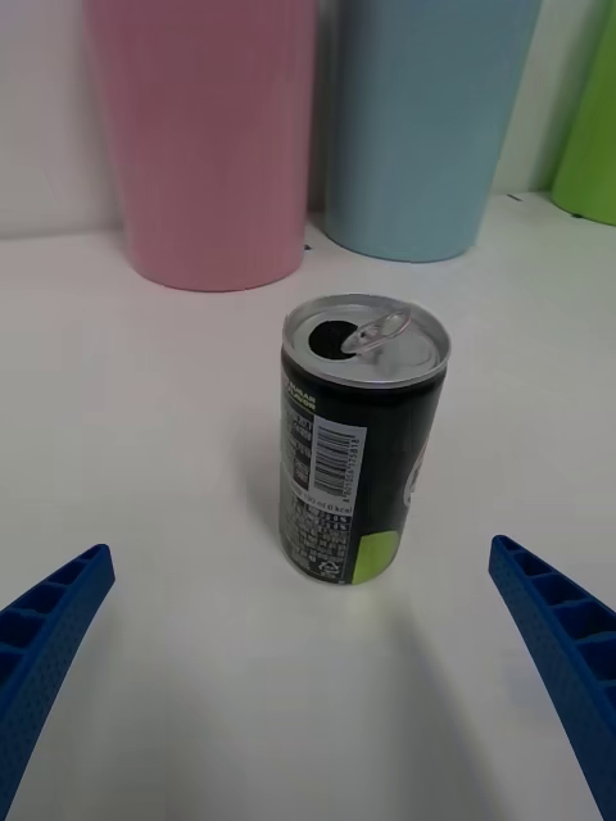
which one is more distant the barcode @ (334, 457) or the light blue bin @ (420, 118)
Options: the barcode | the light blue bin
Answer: the light blue bin
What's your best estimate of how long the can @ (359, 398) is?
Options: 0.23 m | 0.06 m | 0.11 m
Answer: 0.11 m
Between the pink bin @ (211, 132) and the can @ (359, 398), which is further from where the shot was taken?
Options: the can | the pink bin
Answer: the pink bin
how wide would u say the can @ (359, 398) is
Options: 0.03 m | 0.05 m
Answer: 0.05 m
